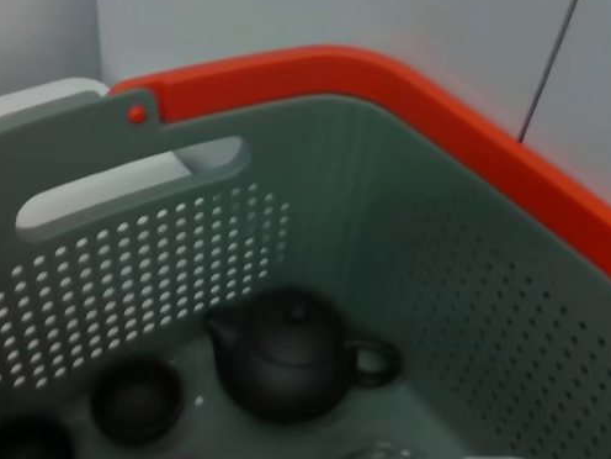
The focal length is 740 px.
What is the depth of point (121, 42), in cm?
65.7
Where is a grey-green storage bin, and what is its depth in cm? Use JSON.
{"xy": [554, 336], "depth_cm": 35.3}
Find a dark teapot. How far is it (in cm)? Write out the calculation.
Pixel: (286, 353)
Edge pixels: (283, 287), (325, 413)
Span in pixels = √((325 - 283)² + (413 - 287)²) = 133 px
Actual span ≈ 7.9 cm
Depth = focal length × actual span / span in pixels = 740 × 7.9 / 133 = 44.0 cm
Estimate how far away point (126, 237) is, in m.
0.38
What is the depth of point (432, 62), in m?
0.37
